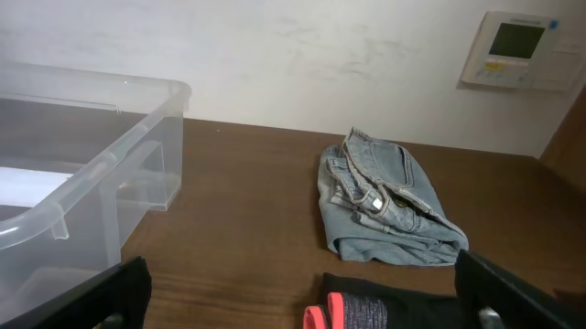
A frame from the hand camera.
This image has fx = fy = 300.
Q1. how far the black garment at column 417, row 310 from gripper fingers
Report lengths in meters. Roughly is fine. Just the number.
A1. 0.21

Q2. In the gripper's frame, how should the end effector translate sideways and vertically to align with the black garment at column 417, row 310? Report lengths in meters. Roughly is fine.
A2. 0.11 right, then 0.14 down

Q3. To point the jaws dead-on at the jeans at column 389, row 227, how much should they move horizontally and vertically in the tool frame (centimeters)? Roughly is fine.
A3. 12 right, then 14 down

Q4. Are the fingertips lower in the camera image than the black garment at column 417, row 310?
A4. no

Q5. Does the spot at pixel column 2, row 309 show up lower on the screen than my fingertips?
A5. yes

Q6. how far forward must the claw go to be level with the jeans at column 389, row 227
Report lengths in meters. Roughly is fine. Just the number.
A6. 0.22

